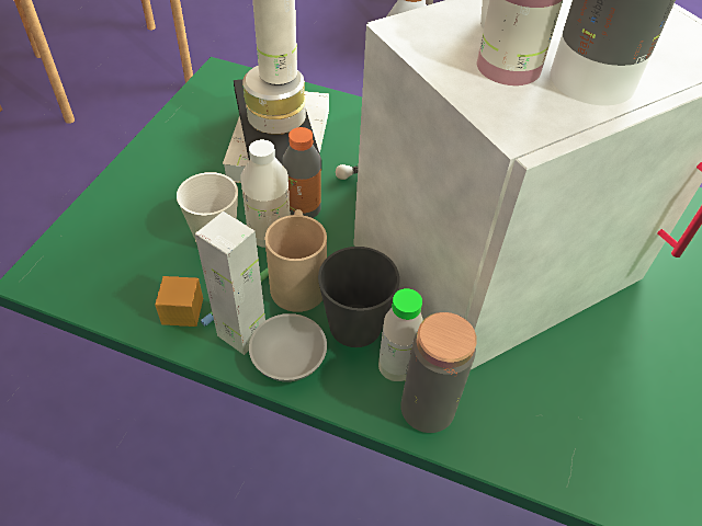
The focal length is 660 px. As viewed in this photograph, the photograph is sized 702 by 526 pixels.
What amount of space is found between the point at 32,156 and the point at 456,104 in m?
1.641

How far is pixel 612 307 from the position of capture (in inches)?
32.84

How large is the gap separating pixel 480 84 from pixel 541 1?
8.6cm

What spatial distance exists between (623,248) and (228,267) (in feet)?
1.450

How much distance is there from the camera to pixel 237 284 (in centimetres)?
67.3

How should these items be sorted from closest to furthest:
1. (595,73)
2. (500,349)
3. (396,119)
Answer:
(595,73), (396,119), (500,349)

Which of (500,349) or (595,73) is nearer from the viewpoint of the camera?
(595,73)

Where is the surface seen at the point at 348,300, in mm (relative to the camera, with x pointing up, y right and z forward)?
(-47, -3, 811)

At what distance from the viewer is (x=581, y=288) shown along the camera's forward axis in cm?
76.8

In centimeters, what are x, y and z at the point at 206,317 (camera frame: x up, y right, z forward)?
(-6.6, -17.4, 79.1)

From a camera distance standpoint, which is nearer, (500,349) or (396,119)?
(396,119)

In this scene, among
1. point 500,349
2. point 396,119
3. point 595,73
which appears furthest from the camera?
point 500,349

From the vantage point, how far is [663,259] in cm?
88.9

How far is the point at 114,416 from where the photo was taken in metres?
1.361

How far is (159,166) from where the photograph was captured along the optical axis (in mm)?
971

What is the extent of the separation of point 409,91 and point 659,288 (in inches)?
18.37

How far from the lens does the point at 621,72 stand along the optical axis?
54.2cm

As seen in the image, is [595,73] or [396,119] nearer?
[595,73]

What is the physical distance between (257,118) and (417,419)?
478mm

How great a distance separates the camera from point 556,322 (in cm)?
80.7

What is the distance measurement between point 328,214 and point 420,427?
0.344m

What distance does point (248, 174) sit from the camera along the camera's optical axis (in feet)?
2.614

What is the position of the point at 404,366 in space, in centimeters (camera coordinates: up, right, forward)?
(-11.5, 5.9, 73.0)
